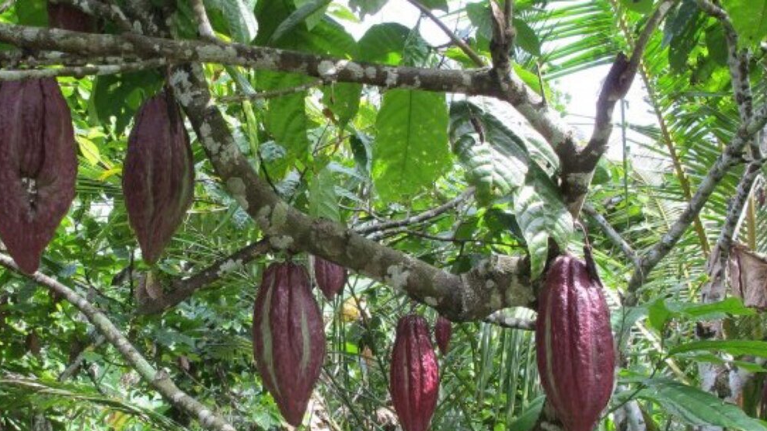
> I need the depth offset of the green leaf at (409, 143) relative to the ridged cacao pod at (21, 164), please. Answer in metres. Tell me briefly.
Looks like 0.34 meters.
> Compute the depth of the thick branch at (339, 239) in camera coordinates. Answer in metres. Tell me briefly.
1.41 meters.
> Please estimate how far the green leaf at (409, 143) lies from the thick branch at (339, 239). Answer in metres. Tell me briefly.
0.28 meters
> By what amount is point (344, 96) deeper than point (566, 384) (metres)? Answer in a sentence.
Point (344, 96) sits 0.36 meters further back.
> how far point (141, 168) from the ridged cacao pod at (21, 164)
Answer in metres. Tell me briefly.
Roughly 0.17 meters in a straight line.
